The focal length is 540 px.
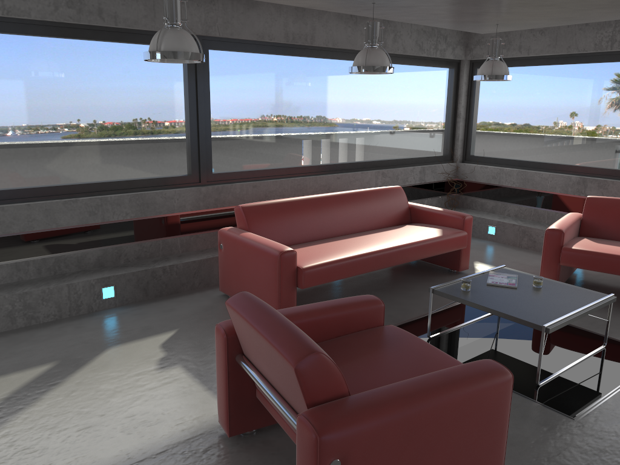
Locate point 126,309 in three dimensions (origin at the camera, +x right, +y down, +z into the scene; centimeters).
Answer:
(-165, 69, 482)

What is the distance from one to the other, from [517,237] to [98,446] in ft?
19.1

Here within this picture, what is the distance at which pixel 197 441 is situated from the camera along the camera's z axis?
2.97 m

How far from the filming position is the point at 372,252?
4.88 metres

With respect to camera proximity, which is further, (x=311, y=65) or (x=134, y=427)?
(x=311, y=65)

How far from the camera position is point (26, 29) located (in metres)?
4.39

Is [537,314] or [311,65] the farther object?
[311,65]

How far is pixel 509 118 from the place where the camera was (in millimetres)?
7571

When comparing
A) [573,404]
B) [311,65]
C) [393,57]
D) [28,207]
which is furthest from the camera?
[393,57]

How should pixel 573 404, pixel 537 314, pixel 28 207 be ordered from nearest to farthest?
pixel 573 404 → pixel 537 314 → pixel 28 207

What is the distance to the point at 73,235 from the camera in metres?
4.84

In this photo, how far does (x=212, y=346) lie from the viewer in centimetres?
413

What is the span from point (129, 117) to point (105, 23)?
84cm

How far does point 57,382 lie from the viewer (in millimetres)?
3560

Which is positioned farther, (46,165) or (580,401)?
(46,165)

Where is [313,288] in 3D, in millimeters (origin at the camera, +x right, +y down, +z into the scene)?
(40, 567, 5435)

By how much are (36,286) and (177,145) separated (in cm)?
189

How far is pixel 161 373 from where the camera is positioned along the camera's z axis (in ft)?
12.1

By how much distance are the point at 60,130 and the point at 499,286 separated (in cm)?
398

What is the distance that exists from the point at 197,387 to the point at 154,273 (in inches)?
71.2

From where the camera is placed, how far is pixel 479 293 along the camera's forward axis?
4.10 metres

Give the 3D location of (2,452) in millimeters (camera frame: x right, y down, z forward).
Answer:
(-1636, 1169, 2853)

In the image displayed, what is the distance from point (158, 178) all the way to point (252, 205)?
102 cm
